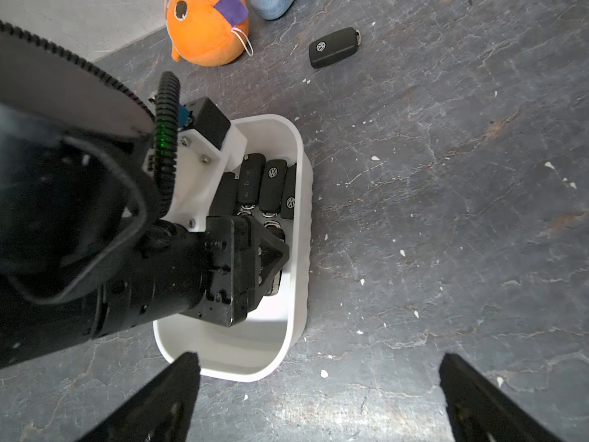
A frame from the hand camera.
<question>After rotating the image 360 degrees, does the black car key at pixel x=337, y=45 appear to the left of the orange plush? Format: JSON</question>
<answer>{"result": "no"}</answer>
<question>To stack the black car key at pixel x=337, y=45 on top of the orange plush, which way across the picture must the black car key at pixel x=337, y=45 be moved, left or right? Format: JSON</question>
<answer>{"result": "left"}</answer>
